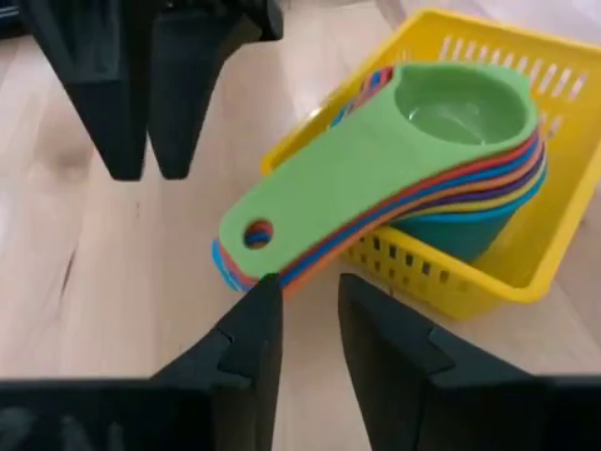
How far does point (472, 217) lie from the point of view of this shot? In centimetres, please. about 15 cm
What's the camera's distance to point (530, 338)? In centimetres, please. about 17 cm
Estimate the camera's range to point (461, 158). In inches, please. about 6 in
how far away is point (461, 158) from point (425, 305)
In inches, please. about 3 in
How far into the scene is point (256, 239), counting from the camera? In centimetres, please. about 15 cm
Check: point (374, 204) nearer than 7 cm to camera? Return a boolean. false
